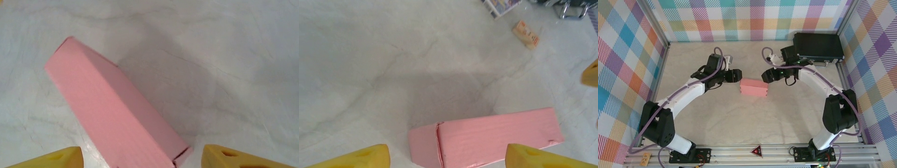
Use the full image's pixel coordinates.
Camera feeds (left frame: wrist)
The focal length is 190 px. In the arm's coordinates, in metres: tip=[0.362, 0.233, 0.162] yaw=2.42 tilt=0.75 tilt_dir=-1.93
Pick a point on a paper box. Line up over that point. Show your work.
Paper box: at (116, 122)
Where the gripper would land: (164, 147)
Error right in the picture ≈ -0.036 m
Error up in the picture ≈ 0.019 m
Picture right, in the arm's axes = (cos(yaw), sin(yaw)) = (cos(2.42), sin(2.42)) = (-0.751, 0.661)
Picture up, in the arm's axes = (-sin(yaw), cos(yaw)) = (-0.661, -0.751)
Move = error right × picture right + error up × picture up = -0.036 × (-0.751, 0.661) + 0.019 × (-0.661, -0.751) = (0.014, -0.038) m
Goal = tip + move = (0.362, 0.233) + (0.014, -0.038) = (0.376, 0.195) m
Length of the move = √(0.014² + (-0.038)²) = 0.040 m
Lined up to begin with (within 0.02 m)? 0.040 ≥ 0.02, so no
